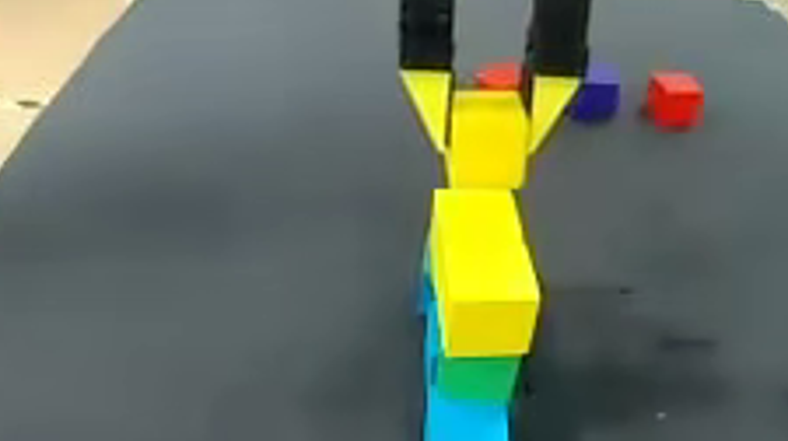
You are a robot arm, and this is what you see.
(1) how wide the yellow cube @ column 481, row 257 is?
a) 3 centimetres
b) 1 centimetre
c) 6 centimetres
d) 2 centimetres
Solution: a
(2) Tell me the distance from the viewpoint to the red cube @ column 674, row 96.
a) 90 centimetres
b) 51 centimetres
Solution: b
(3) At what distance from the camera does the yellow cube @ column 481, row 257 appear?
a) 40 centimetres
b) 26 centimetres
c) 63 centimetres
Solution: b
